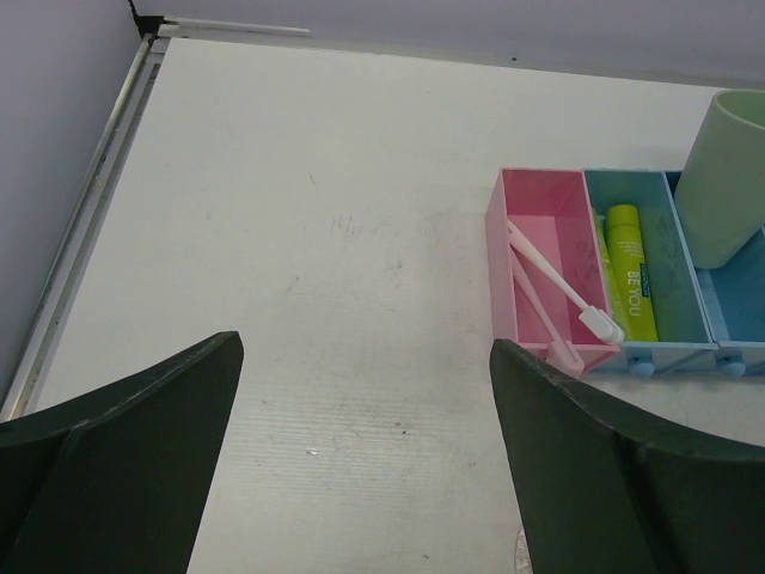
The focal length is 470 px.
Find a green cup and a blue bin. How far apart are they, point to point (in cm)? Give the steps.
Green cup: pixel (721, 188), depth ≈ 35.5 cm
Blue bin: pixel (686, 341), depth ≈ 37.0 cm
Difference across the image ≈ 12.0 cm
Depth difference = 37.0 − 35.5 = 1.5 cm
Straight-line distance = √(difference across the image² + depth difference²) = √(12.0² + 1.5²) = 12.1 cm
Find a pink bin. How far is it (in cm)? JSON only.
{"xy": [545, 202], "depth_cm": 44.6}
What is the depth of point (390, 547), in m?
0.344
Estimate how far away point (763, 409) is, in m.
0.400
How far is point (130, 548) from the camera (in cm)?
8.7
